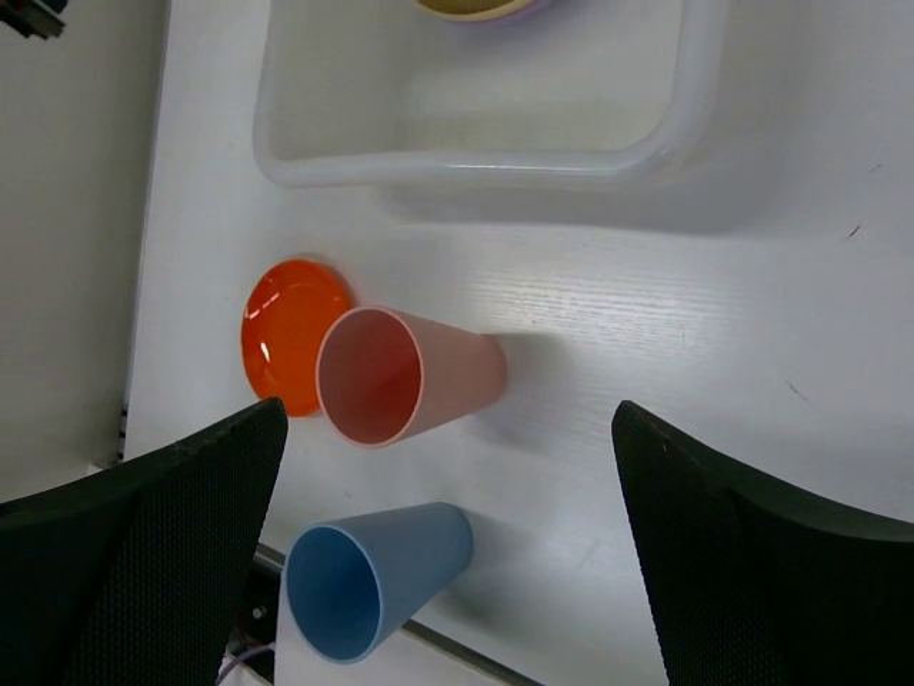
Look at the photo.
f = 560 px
The real-world length of the cup at x=357, y=582 comes to approximately 5.2 in.
In terms of distance to the camera, between the orange plate at x=300, y=296 and the cup at x=357, y=582 the larger belongs to the orange plate.
The estimated distance from the cup at x=357, y=582 to the orange plate at x=300, y=296 is 10.7 in.
